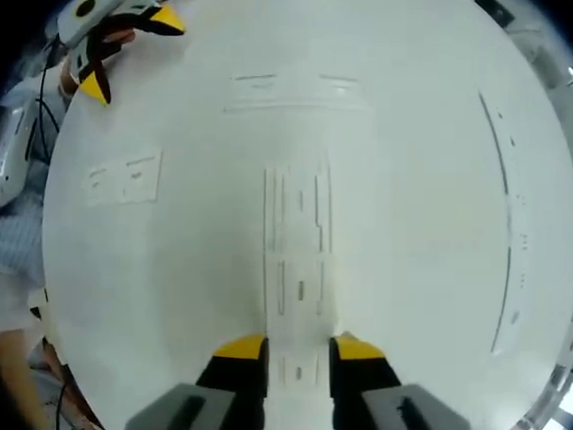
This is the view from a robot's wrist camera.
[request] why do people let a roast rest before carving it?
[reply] resting helps the meat hold on to its juices so it stays moist when you slice it.
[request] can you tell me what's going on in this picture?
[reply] a gripper with yellow-marked black fingers is over a white table with several flat, slotted white pieces on it, and another yellow-tipped gripper is at the top left.
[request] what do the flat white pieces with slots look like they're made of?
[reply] probably plastic
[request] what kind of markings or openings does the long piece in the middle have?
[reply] narrow straight slots
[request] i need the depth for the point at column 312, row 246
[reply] 126 millimetres
